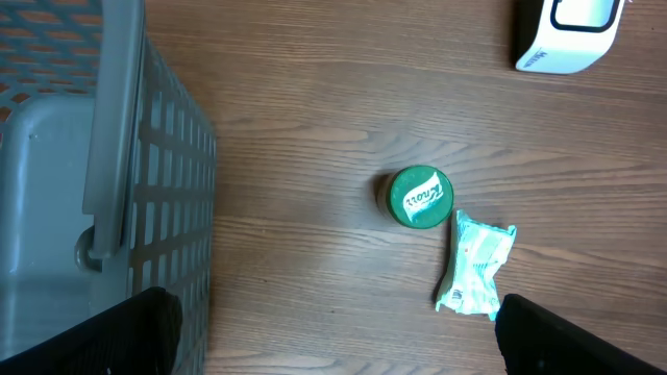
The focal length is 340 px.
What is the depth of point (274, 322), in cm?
41.5
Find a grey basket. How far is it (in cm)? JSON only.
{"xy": [107, 139], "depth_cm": 14.8}
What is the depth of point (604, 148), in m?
0.44
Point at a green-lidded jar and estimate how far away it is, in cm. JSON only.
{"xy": [415, 196], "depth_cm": 33.5}
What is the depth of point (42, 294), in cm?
38.0
